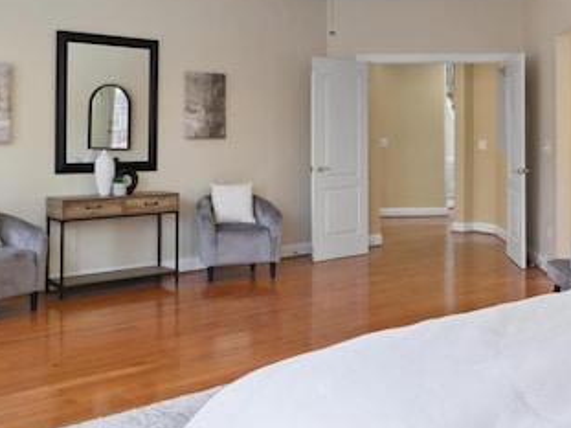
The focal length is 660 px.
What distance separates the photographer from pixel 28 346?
405 centimetres

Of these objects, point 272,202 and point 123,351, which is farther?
point 272,202

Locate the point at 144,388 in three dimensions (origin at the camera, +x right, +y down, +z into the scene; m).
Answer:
(-0.68, 0.84, 3.36)

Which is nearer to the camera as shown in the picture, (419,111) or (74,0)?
(74,0)

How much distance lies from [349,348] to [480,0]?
238 inches

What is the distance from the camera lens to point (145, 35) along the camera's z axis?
5.81 m

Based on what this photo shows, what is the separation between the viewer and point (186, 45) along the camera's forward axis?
19.9ft

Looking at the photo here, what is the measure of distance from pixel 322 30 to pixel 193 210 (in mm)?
2373

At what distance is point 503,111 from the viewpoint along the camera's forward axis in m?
7.61

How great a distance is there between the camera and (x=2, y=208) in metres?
5.22

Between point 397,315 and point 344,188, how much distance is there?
2326 mm

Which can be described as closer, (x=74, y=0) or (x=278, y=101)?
(x=74, y=0)

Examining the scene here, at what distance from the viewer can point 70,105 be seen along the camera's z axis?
215 inches

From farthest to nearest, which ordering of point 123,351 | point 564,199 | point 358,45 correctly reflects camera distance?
point 358,45
point 564,199
point 123,351

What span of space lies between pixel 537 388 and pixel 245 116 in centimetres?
535

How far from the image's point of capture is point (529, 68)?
259 inches

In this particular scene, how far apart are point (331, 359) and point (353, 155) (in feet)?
17.9

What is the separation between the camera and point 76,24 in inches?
214

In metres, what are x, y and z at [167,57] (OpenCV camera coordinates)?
(-1.07, -1.43, 5.97)

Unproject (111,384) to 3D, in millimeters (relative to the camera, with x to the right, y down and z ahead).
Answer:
(-856, 831, 3411)

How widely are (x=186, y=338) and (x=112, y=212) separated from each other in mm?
1621

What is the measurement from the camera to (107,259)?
5.77 m

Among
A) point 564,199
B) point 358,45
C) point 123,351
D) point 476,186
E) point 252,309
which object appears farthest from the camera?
point 476,186
